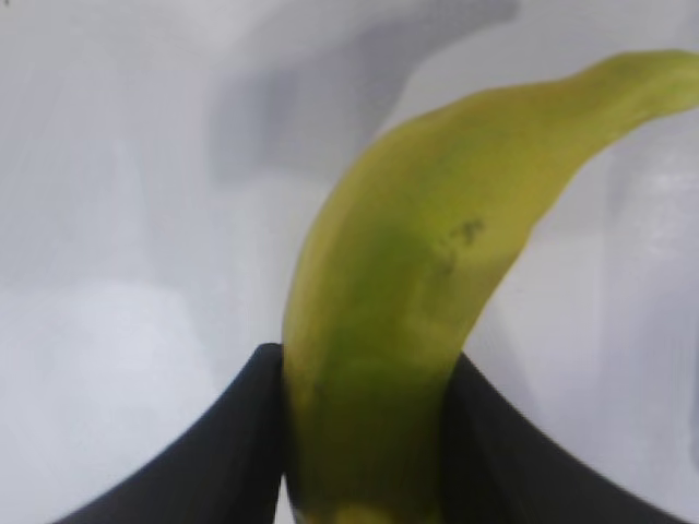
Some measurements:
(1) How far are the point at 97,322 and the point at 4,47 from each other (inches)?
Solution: 2.9 inches
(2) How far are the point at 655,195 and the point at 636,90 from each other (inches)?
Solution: 3.1 inches
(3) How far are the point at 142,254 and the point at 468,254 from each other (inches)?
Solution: 3.9 inches
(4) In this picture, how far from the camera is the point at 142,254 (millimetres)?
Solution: Around 149 millimetres.
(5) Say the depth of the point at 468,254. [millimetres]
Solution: It's about 85 millimetres away.
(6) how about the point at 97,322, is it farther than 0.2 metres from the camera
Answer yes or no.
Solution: no
